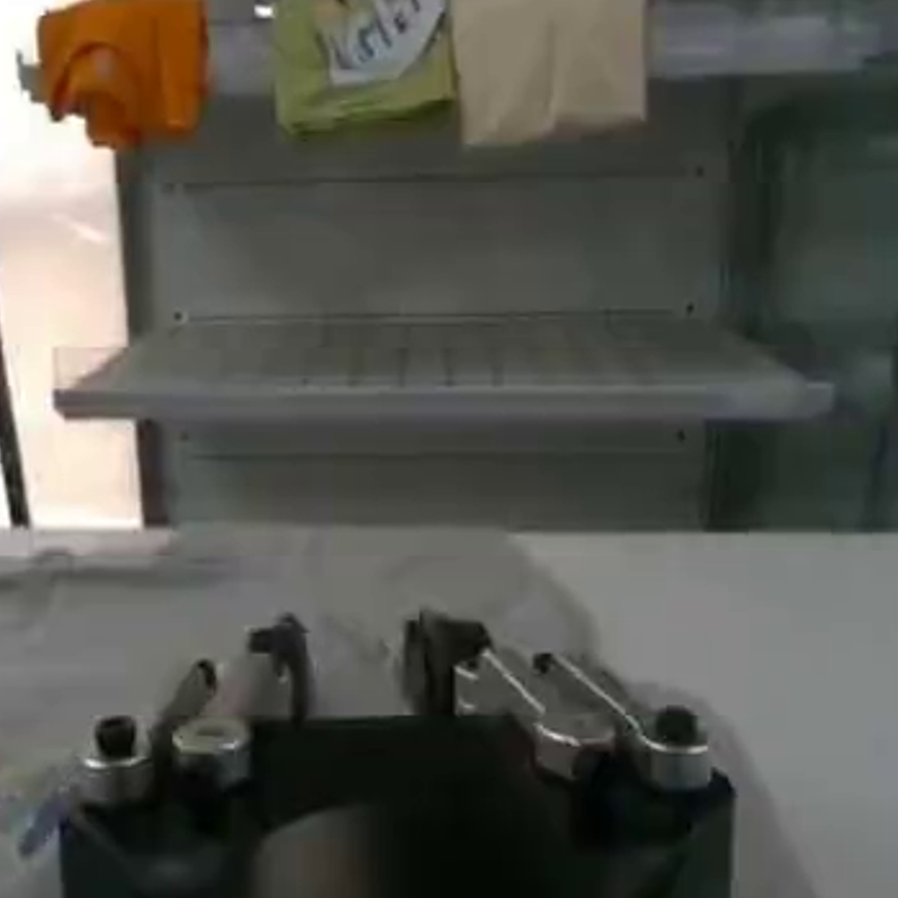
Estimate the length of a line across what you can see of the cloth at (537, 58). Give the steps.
Actual span: about 18.5 cm
Opposite edges: (459, 67), (643, 46)
Apparent span = sqrt((643 - 459)^2 + (67 - 46)^2) = 185 px
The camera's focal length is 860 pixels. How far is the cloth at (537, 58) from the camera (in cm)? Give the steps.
Depth = focal length * actual span / apparent span = 860 * 18.5 / 185 = 86.0 cm
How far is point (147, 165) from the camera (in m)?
1.304
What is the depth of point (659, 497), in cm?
135.2
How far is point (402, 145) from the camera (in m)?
1.250
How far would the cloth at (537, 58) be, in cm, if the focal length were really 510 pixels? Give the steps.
Depth = focal length * actual span / apparent span = 510 * 18.5 / 185 = 51.0 cm
